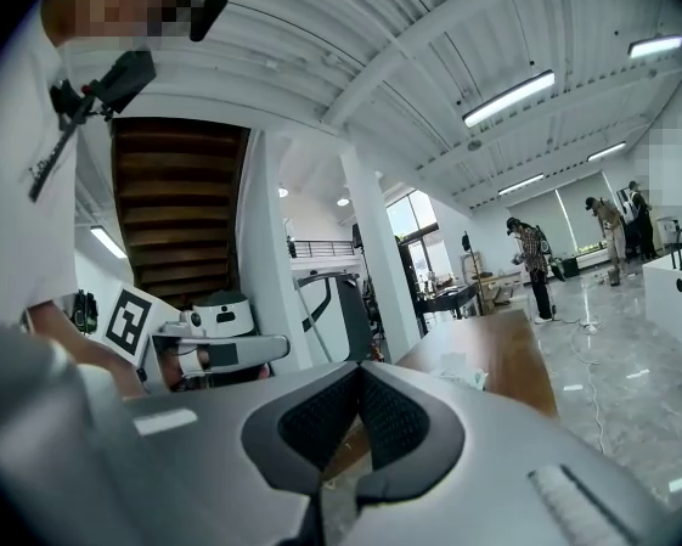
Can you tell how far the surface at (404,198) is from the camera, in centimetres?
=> 718.1 centimetres.
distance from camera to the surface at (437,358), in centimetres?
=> 70.9 centimetres.
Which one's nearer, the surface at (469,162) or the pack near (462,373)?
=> The pack near (462,373).
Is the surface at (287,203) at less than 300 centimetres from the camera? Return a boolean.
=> False
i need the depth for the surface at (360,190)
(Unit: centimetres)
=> 169.3 centimetres.
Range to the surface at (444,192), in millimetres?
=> 3561 millimetres.
